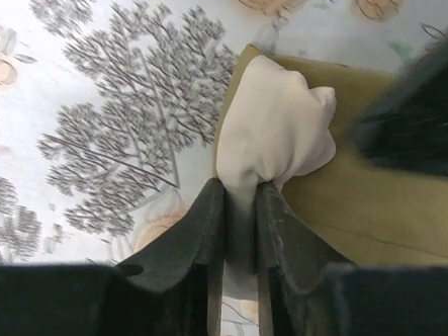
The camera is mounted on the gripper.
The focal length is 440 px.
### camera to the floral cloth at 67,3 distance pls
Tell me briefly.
Around 134mm.

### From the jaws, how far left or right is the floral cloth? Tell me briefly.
It comes to 53mm left.

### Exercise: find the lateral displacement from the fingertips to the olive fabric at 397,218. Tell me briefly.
For the olive fabric at 397,218: 60mm right.

